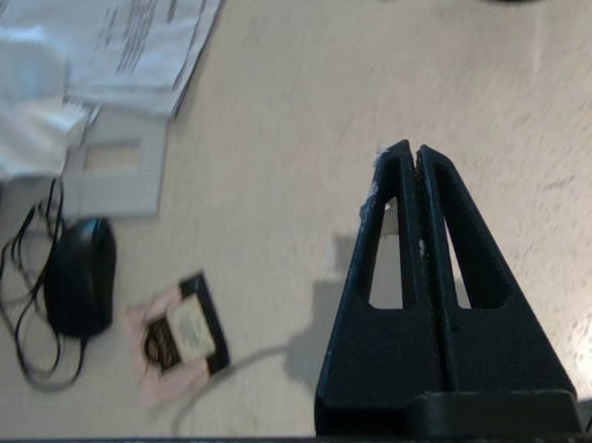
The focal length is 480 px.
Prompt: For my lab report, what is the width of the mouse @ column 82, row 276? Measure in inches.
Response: 2.7 in or so.

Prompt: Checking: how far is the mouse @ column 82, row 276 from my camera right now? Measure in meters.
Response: About 0.463 m from the camera.

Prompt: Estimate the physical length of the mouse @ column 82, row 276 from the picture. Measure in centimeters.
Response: That's around 11.7 cm.

